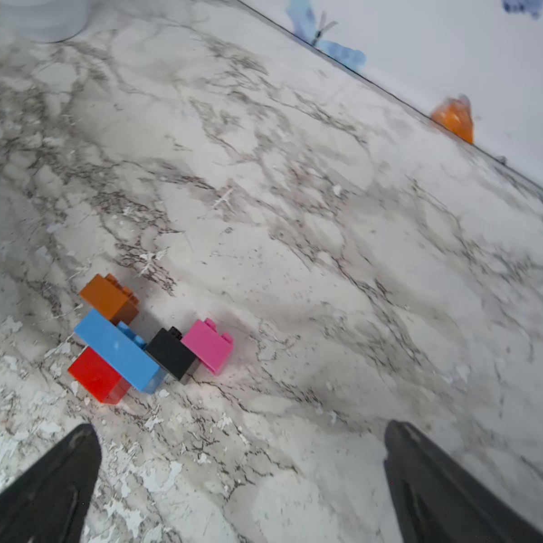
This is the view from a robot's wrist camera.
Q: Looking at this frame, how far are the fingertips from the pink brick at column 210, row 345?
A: approx. 4.5 inches
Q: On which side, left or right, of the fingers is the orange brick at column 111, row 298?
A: left
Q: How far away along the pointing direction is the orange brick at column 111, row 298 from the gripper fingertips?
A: approx. 4.8 inches
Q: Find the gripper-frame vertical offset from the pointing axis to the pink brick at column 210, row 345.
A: down 1.9 inches
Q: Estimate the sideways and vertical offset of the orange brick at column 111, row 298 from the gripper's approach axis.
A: left 3.6 inches, then down 1.1 inches
